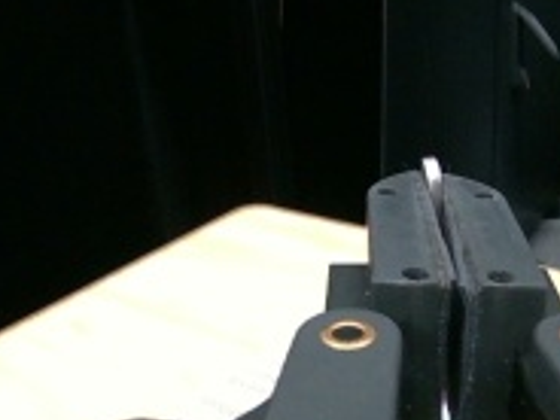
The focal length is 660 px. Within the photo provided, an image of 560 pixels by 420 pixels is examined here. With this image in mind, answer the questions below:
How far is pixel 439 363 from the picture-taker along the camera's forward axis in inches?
3.11

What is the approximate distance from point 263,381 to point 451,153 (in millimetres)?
1250

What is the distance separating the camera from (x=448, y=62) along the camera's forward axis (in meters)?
1.50

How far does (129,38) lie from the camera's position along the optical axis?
1351 millimetres

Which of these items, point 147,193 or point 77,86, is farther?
point 147,193

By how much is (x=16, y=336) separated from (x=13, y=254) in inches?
31.15

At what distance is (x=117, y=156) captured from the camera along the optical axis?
1.38m

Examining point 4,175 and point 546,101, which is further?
point 546,101

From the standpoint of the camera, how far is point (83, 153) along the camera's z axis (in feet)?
4.35

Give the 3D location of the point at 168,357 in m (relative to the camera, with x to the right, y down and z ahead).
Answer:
(-0.073, 0.100, 0.467)

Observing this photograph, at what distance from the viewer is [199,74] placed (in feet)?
4.89

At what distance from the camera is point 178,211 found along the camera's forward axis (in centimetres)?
152.4

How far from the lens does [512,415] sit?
0.08 meters

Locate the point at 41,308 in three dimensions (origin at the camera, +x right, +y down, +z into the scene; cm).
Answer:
(-44.1, 18.4, 132.6)

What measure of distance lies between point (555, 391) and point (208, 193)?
153.0cm

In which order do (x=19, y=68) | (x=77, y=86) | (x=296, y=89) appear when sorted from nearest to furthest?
1. (x=19, y=68)
2. (x=77, y=86)
3. (x=296, y=89)

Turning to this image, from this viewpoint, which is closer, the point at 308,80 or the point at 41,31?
the point at 41,31

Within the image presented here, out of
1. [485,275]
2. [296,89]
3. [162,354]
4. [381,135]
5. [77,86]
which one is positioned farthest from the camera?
[296,89]

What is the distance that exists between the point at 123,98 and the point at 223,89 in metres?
0.26

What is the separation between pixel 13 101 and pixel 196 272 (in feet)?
2.55

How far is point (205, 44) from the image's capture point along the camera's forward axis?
1485mm

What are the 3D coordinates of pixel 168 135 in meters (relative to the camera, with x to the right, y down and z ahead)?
(-0.232, -0.162, 1.465)

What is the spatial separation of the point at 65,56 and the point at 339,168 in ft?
2.06
